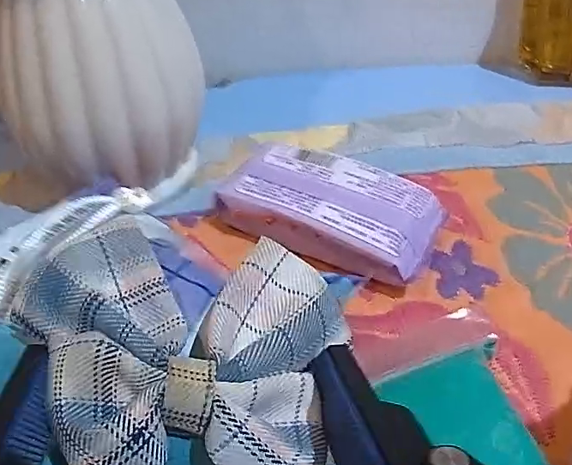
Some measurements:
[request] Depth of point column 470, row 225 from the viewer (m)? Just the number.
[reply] 0.205
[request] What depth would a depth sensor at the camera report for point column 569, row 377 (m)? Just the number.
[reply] 0.151
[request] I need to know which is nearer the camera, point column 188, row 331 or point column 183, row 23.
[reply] point column 188, row 331
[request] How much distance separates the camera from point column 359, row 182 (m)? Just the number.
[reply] 0.195
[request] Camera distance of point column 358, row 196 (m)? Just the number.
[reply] 0.189
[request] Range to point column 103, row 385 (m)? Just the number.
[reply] 0.091
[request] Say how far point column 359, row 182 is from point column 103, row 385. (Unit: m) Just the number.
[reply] 0.129
